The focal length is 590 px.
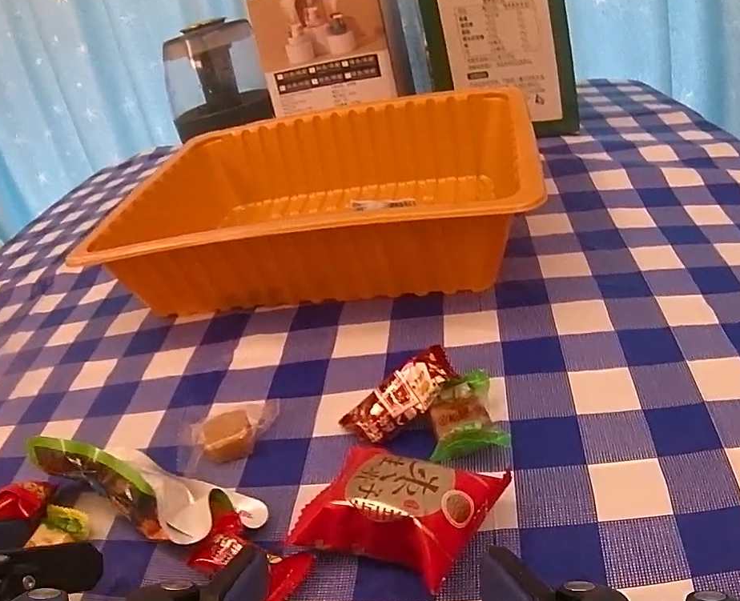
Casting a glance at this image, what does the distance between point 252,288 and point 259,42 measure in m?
0.368

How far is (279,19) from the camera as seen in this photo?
0.572 m

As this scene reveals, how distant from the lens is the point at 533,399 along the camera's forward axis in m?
0.246

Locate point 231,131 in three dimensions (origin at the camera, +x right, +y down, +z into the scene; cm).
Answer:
(-11.5, -14.6, 48.7)

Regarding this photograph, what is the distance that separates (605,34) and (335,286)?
0.618m

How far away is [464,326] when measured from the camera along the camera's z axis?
0.301 m

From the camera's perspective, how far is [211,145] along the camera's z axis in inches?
19.23

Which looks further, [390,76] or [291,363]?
[390,76]

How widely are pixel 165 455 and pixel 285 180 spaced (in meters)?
0.285

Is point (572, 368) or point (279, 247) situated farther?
point (279, 247)

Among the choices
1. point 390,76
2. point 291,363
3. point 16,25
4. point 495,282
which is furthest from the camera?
point 16,25

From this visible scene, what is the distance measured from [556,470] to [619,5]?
0.712 meters

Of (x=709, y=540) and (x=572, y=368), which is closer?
(x=709, y=540)

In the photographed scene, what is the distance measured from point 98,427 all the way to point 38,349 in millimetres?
139

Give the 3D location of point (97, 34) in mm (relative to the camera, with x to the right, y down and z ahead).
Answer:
(-510, -535, 990)

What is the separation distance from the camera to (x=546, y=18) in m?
0.472

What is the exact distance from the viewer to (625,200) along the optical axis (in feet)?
1.279

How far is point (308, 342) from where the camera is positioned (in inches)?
12.51

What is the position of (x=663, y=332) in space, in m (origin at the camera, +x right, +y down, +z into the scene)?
(0.141, 0.011, 0.265)

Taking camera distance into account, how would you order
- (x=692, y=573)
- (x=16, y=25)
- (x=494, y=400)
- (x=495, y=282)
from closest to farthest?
(x=692, y=573), (x=494, y=400), (x=495, y=282), (x=16, y=25)

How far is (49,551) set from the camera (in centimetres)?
17.8

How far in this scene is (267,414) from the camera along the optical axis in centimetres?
26.9

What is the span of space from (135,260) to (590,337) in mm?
251
